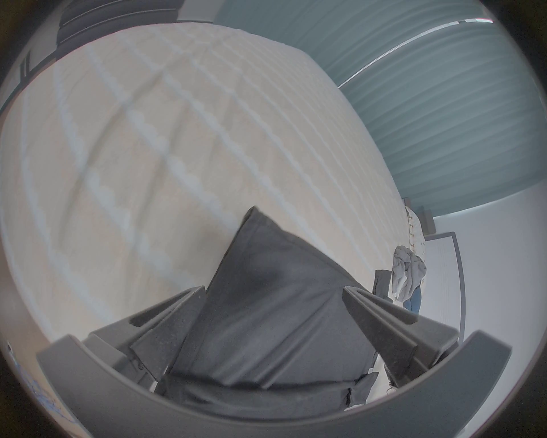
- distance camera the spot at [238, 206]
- 17.1 centimetres
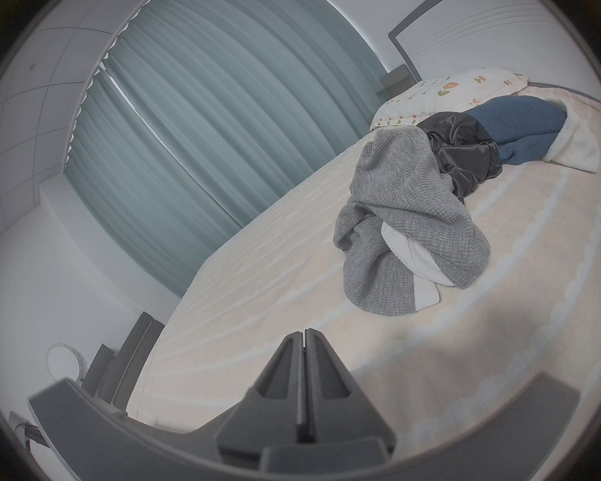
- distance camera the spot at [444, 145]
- 18.6 centimetres
